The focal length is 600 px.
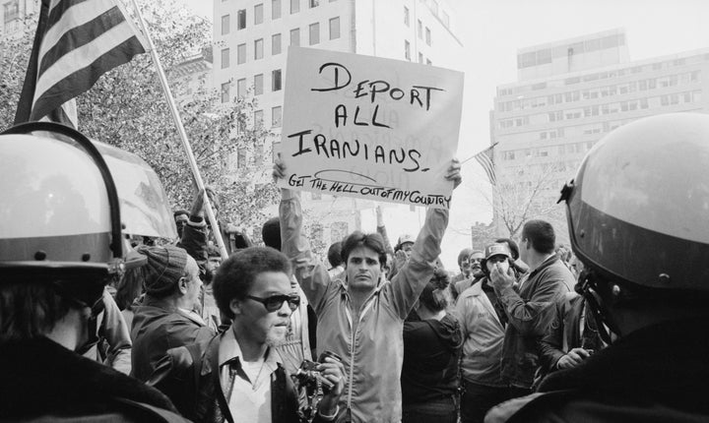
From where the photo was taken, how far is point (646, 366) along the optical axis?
4.23ft

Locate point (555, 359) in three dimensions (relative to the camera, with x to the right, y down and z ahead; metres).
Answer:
(1.33, 0.98, 3.94)

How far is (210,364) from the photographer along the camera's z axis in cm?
254

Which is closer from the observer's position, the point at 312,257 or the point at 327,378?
the point at 327,378

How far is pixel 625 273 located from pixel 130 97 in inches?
567

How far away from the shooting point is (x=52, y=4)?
5.27m

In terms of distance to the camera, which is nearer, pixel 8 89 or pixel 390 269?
pixel 390 269

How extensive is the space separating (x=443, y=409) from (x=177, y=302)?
2.17 meters

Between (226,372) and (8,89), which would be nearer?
(226,372)

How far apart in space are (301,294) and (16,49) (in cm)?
1340

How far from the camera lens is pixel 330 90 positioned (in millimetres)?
4023

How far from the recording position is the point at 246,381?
259 centimetres

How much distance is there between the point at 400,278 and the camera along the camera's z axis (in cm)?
388

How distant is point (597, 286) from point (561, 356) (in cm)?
248

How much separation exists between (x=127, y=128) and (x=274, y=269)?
12613 mm

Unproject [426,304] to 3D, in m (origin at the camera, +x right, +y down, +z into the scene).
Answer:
(0.59, 0.76, 4.85)

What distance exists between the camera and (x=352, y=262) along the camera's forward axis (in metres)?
4.05

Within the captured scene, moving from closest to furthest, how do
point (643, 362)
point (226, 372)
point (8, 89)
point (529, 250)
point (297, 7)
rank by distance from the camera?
point (643, 362) → point (226, 372) → point (529, 250) → point (8, 89) → point (297, 7)

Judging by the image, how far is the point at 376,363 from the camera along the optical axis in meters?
3.72

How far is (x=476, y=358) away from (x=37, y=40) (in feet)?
15.9

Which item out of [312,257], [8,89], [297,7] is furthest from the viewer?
[297,7]

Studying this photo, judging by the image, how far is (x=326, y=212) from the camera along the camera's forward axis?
44.2 m

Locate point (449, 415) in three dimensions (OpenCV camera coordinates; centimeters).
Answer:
(73, 157, 459)
